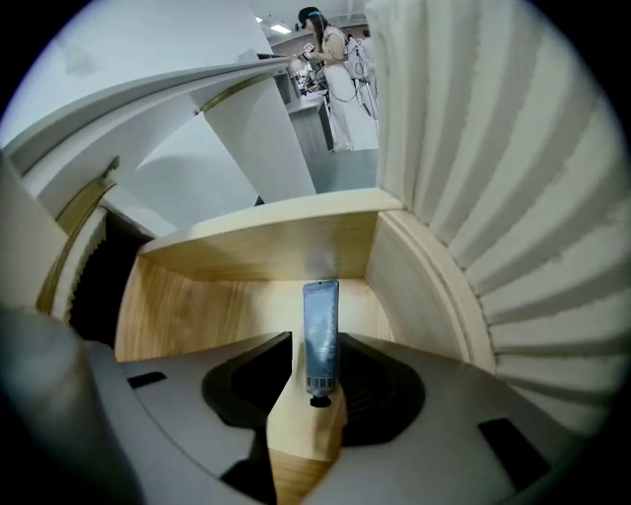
[request] What's the depth to point (195, 304) in centimetres?
[reply] About 18.4 centimetres
[request] How far away from the viewer does point (335, 215) sit in centimetres?
[reply] About 6.6 centimetres
[request] Depth reading at point (342, 258) in centimetres?
[reply] About 10.5 centimetres
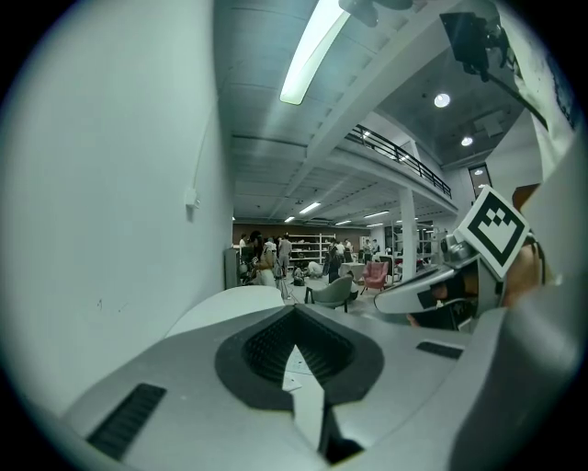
[request] What's the depth to point (402, 299) in centimetres?
[reply] About 11.7 centimetres
[request] How far away from the viewer does point (314, 312) sit in centimetres?
[reply] About 8.9 centimetres
[request] Depth reading at point (405, 143) in centimetres?
[reply] About 364.6 centimetres
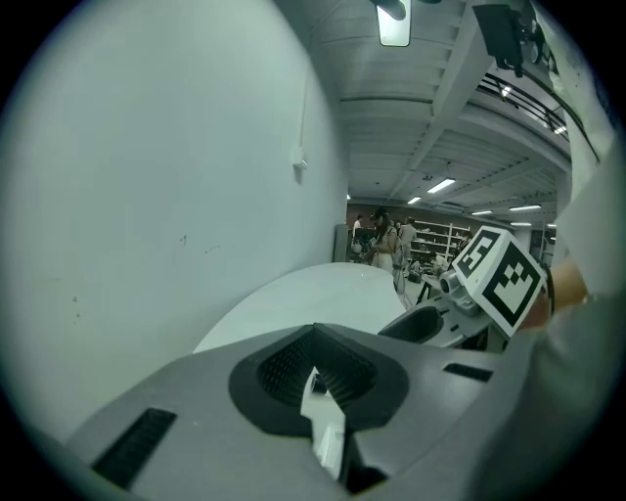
[request] What's the depth to point (324, 271) in centimetres?
[reply] About 82.9 centimetres
[request] How far away from the viewer does point (278, 246) sit in centimetres?
[reply] About 64.0 centimetres
[request] Depth reading at point (357, 127) in centimetres?
[reply] About 180.6 centimetres
